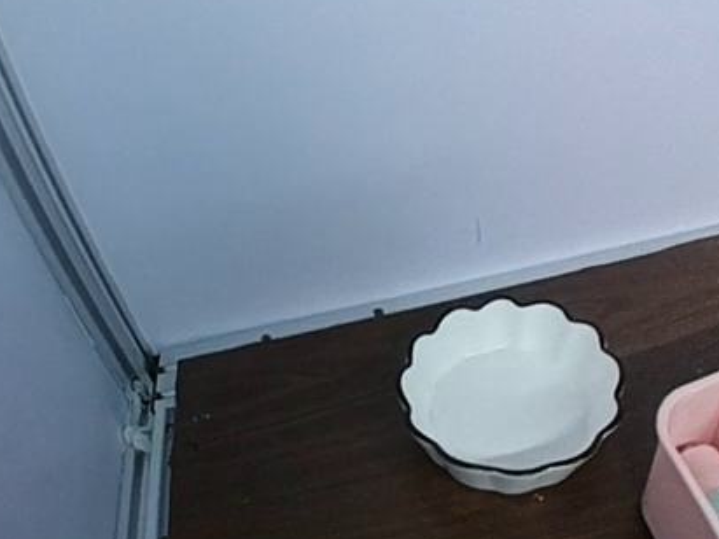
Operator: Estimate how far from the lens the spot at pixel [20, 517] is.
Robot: 27.5cm
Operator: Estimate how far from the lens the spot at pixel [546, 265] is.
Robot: 49.9cm
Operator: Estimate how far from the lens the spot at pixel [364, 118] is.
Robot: 40.5cm
